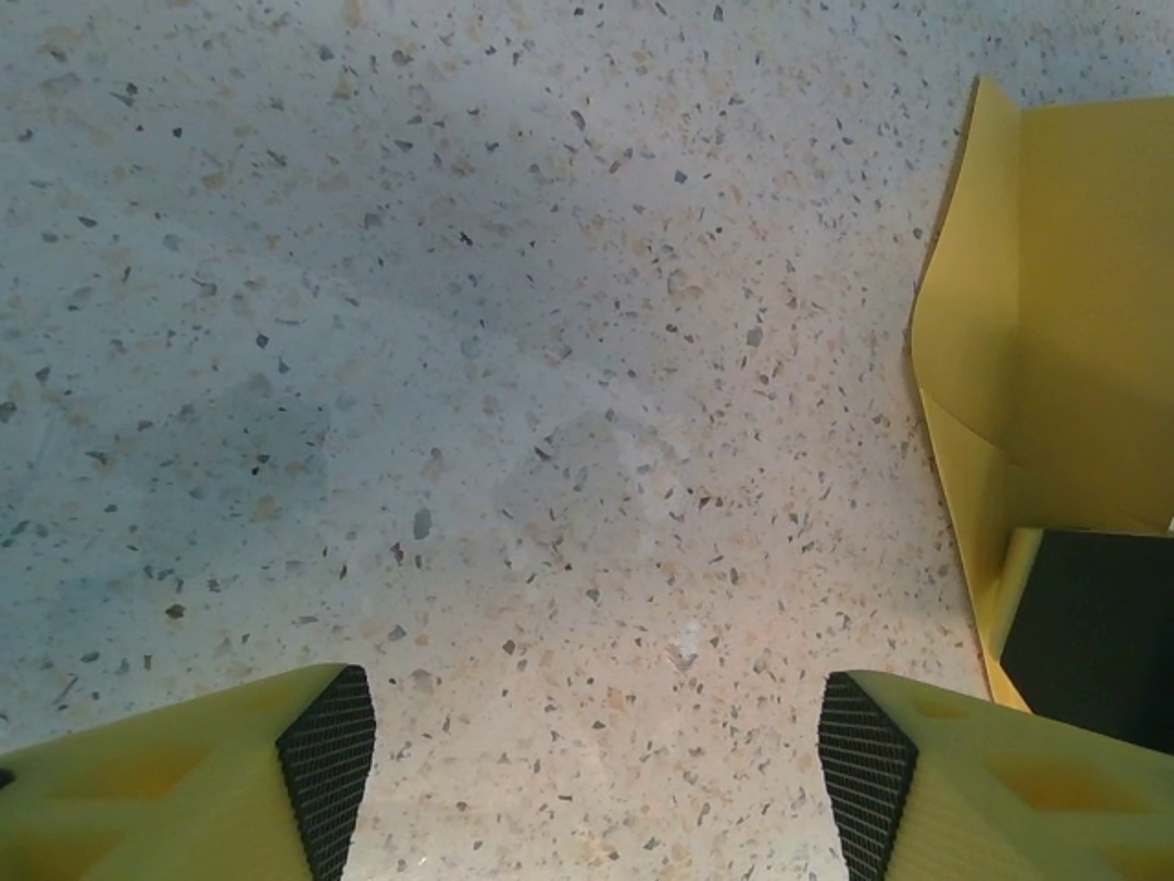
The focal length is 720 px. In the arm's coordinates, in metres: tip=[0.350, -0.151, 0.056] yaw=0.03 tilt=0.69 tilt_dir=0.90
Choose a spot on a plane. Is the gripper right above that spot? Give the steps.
Plane: at (1074, 311)
Going straight down, the gripper lands at: (481, 629)
Offset right in the image ≈ 0.171 m
Offset up in the image ≈ 0.075 m
Image right, in the arm's axes = (cos(yaw), sin(yaw)) = (cos(0.03), sin(0.03)) = (1.000, 0.030)
Image up, in the arm's axes = (-sin(yaw), cos(yaw)) = (-0.030, 1.000)
Move = offset right · image right + offset up · image up = 0.171 · (1.000, 0.030) + 0.075 · (-0.030, 1.000) = (0.169, 0.080) m
Target = tip + move = (0.350, -0.151) + (0.169, 0.080) = (0.519, -0.071) m
Distance to move = √(0.169² + 0.080²) = 0.187 m
Lined up (within 0.02 m)? 0.187 ≥ 0.02, so no
